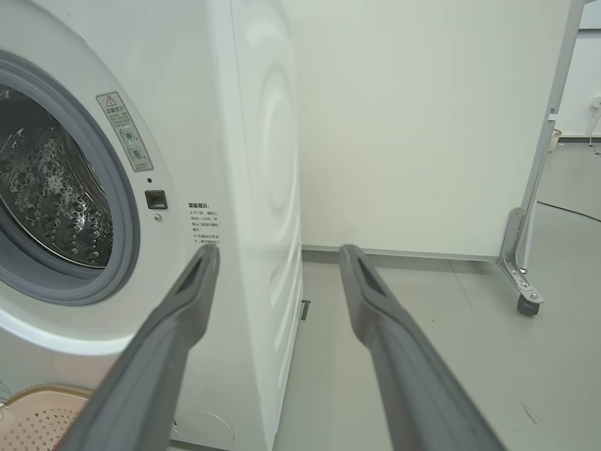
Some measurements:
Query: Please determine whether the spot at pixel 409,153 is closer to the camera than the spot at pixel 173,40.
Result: no
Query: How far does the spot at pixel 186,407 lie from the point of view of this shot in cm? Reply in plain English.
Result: Judging by eye, the spot at pixel 186,407 is 45.3 cm from the camera.
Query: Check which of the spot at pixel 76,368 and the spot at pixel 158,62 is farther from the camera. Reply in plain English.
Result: Between the spot at pixel 76,368 and the spot at pixel 158,62, the one lying at greater depth is the spot at pixel 76,368.
